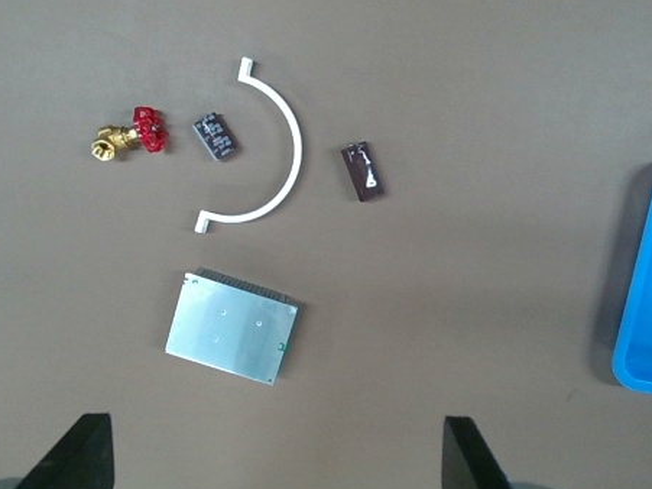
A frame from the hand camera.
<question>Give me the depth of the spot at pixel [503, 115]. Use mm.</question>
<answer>620 millimetres</answer>
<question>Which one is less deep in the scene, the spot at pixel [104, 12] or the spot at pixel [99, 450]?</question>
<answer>The spot at pixel [99, 450]</answer>
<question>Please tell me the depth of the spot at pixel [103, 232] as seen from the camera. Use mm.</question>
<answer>648 millimetres</answer>
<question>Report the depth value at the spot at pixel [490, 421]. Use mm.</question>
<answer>686 millimetres</answer>
